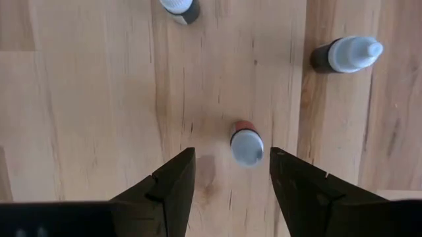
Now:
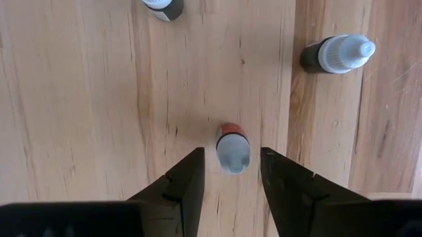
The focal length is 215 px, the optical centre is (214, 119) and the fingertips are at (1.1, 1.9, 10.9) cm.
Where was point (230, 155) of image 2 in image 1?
[244, 149]
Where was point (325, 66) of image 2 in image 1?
[335, 66]
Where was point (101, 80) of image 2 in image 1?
[123, 79]
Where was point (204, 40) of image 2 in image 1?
[219, 42]
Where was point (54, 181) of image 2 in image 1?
[77, 174]
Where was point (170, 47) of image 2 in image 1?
[187, 49]
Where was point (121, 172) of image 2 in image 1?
[140, 166]
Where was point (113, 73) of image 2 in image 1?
[134, 73]
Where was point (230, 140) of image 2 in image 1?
[243, 136]
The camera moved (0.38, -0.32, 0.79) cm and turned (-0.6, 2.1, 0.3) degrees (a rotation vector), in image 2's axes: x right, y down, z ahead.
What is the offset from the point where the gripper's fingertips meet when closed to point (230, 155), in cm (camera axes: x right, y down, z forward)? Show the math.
In image 1: (244, 149)
Lens distortion: small, but the shift is too small to rely on once the turn is undone
Depth by eye ~ 10.3 cm
Right of the camera = (x - centre x) * depth / focal length = (230 - 214) * 10.3 / 215 = 0.8 cm
Down from the camera = (y - centre y) * depth / focal length = (155 - 119) * 10.3 / 215 = 1.7 cm
Offset = (right, down, depth) - fingertips = (0.8, 1.7, 10.3) - (1.1, 1.9, 10.9) = (-0.3, -0.2, -0.6) cm
Between the fingers? yes
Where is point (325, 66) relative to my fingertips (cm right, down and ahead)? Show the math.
In image 1: (335, 66)
Lens distortion: small
Corrected for the turn = (335, 66) rotated by (0.6, -2.1, -0.3) degrees = (325, 64)
Parallax in y = 64 - 66 = -2 px, too small to triangulate
Depth by eye ~ 10.4 cm
Right of the camera = (x - centre x) * depth / focal length = (325 - 214) * 10.4 / 215 = 5.4 cm
Down from the camera = (y - centre y) * depth / focal length = (66 - 119) * 10.4 / 215 = -2.6 cm
Offset = (right, down, depth) - fingertips = (5.4, -2.6, 10.4) - (1.1, 1.9, 10.9) = (4.3, -4.5, -0.5) cm
Between the fingers? no
